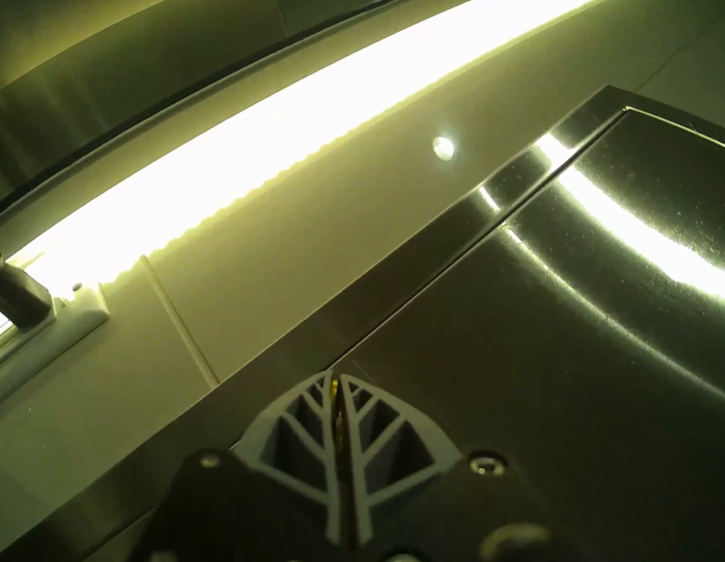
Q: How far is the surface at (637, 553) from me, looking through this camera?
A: Roughly 9.3 cm.
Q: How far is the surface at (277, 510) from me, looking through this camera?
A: Roughly 6.6 cm.
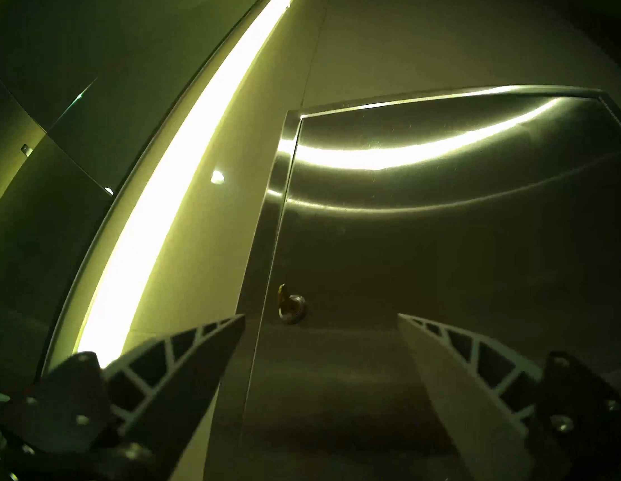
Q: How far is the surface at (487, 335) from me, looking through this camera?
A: Roughly 16.5 cm.
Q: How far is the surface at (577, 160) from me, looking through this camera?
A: Roughly 21.1 cm.
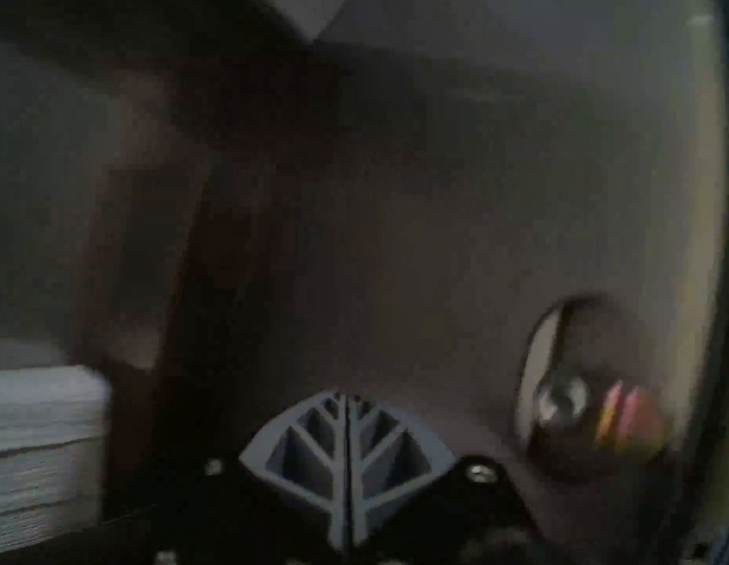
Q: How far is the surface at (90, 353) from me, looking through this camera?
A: Roughly 26.9 cm.
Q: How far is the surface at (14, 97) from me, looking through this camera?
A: Roughly 18.7 cm.
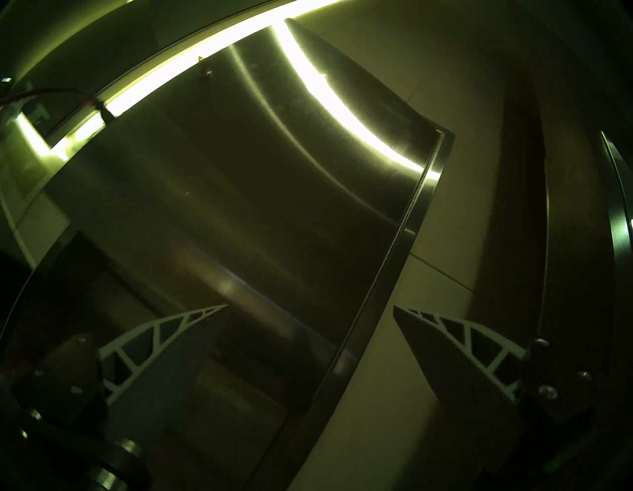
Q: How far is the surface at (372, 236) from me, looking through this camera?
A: Roughly 33.7 cm.
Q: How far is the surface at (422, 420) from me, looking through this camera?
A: Roughly 25.2 cm.
